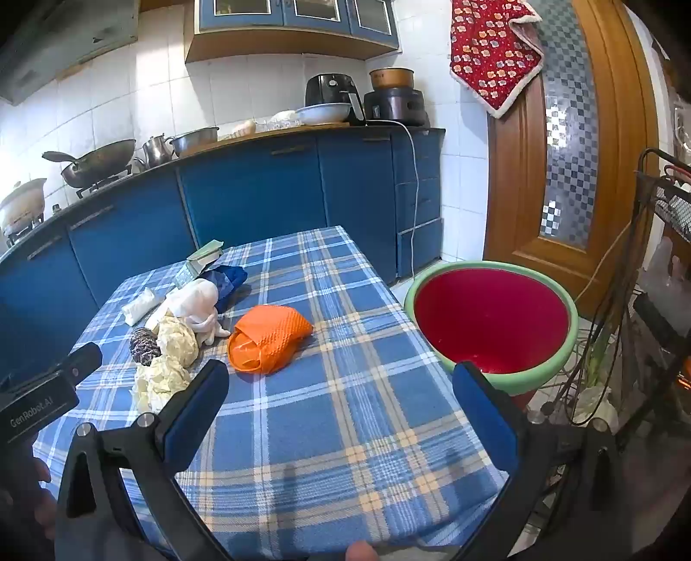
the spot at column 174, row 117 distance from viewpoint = 83.6 centimeters
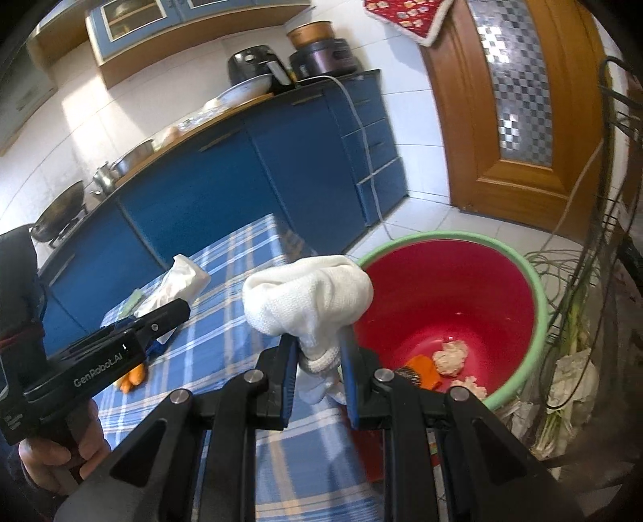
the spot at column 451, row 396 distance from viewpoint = 6.2 centimeters
